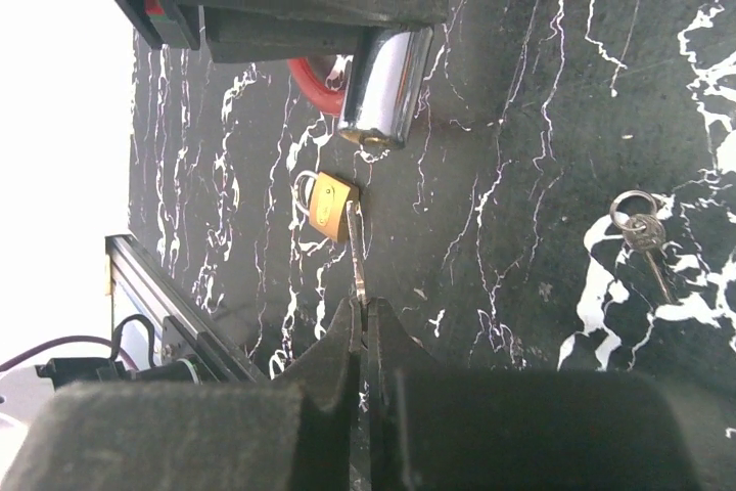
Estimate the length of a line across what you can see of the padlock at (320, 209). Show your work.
Physical span ≈ 3.6 cm
Edges: (313, 227), (335, 178)
Span in pixels = √((335 − 313)² + (227 − 178)²) = 54 px
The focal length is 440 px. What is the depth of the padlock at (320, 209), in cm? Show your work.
Depth = focal length × physical span / span in pixels = 440 × 3.6 / 54 = 29.3 cm
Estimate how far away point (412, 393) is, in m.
0.034
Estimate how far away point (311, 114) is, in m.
0.298
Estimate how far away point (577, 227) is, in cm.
18.2
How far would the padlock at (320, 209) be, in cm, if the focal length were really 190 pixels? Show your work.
Depth = focal length × physical span / span in pixels = 190 × 3.6 / 54 = 12.7 cm
